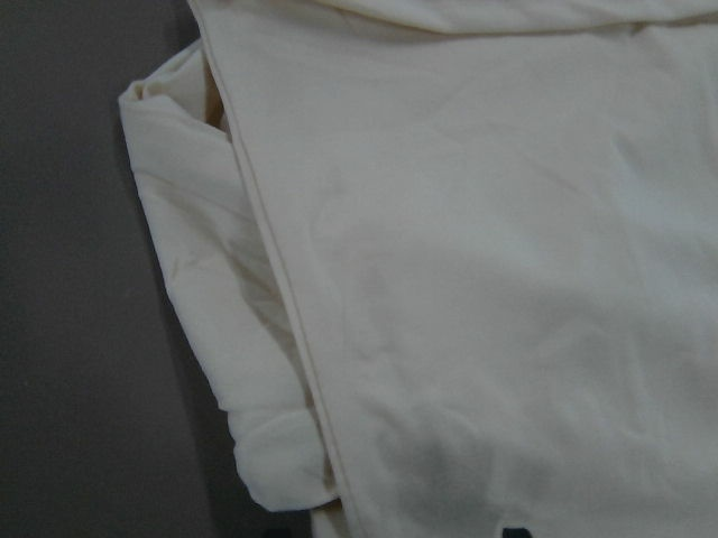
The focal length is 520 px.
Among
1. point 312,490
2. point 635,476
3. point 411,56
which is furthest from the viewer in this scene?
point 411,56

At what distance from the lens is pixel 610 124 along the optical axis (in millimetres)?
204

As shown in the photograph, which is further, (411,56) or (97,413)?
(411,56)

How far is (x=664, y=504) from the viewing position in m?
0.18

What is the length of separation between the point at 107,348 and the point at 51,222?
0.153ft

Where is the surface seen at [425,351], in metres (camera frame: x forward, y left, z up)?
(0.173, -0.022, -0.026)

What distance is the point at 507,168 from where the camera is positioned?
19.9 cm

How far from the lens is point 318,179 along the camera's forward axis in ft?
0.62

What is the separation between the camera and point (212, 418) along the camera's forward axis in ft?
0.56

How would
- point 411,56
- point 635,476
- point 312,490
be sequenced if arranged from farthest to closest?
point 411,56, point 635,476, point 312,490

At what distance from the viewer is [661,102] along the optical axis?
0.21 m

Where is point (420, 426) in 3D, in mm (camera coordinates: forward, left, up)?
(162, -19, -48)

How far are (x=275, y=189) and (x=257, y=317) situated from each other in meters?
0.04

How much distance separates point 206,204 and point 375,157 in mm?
63

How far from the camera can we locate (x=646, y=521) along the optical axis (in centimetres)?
18.2

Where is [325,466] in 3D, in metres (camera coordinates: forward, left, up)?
(0.155, 0.010, -0.058)

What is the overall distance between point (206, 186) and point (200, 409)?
74 mm

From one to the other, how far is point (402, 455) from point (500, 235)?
0.09 m

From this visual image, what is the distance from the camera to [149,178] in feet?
0.59

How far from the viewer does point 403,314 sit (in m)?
0.18

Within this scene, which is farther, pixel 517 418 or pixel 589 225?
pixel 589 225

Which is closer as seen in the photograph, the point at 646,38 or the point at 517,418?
the point at 517,418

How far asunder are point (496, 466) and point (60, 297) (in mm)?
151
